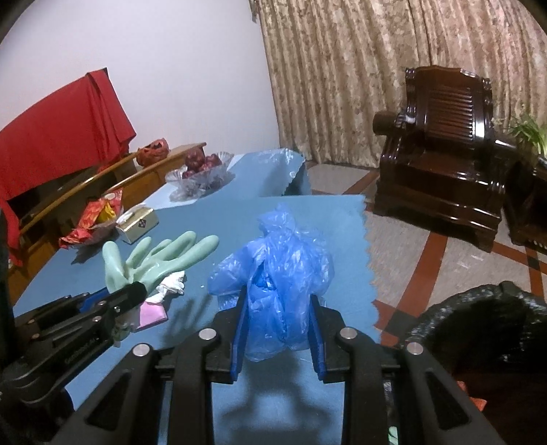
The point at (328, 166) appears at a camera distance of 223.3 cm.
The point at (245, 181) appears at a camera distance of 76.8 cm.
The point at (217, 173) appears at a camera distance of 72.5 cm.
The point at (311, 374) appears at a camera distance of 20.1 cm.
The point at (121, 347) appears at a camera distance of 25.7 cm.
The point at (438, 319) appears at a camera distance of 18.2 cm.
Judging by eye, the point at (340, 349) is 6.8 cm from the camera.
The point at (121, 347) and the point at (217, 173) sit about 59.5 cm from each other.
